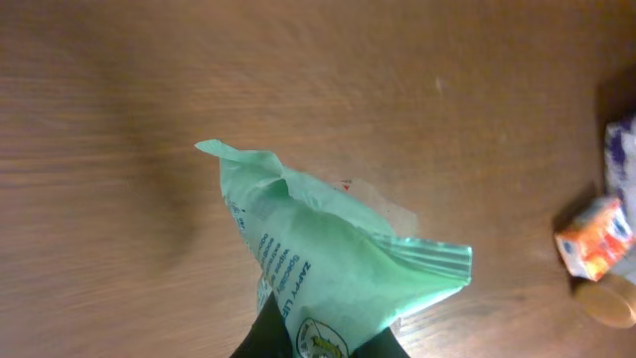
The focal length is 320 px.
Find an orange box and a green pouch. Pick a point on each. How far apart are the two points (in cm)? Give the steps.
Orange box: at (595, 239), depth: about 31.0 cm
Green pouch: at (328, 250), depth: about 7.7 cm
Gap across the image: about 27.2 cm
Depth gap = 31.0 - 7.7 = 23.3 cm
Total distance = sqrt(gap across the image^2 + depth gap^2) = sqrt(27.2^2 + 23.3^2) = 35.8 cm
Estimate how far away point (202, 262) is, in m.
0.195
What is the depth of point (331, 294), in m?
0.069
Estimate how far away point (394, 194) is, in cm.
24.3
